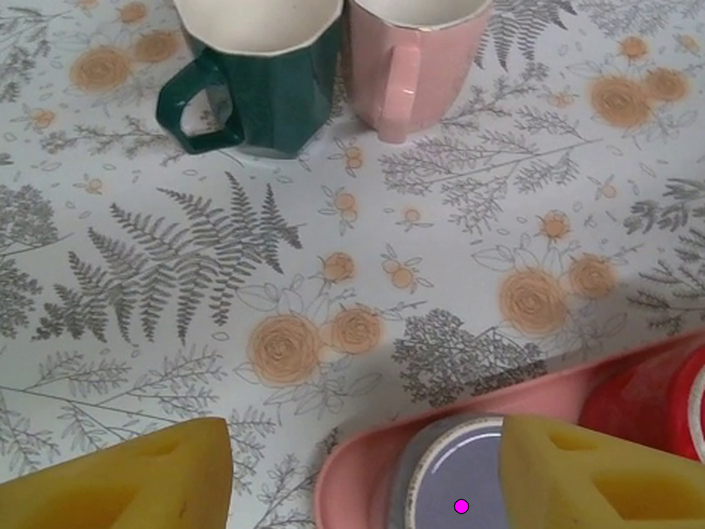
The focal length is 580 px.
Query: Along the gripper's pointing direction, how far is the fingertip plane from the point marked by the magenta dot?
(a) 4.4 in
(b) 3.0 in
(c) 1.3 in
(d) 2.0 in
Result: b
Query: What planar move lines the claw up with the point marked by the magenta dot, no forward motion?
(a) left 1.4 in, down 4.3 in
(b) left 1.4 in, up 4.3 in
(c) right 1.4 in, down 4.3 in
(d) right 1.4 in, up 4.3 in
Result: c
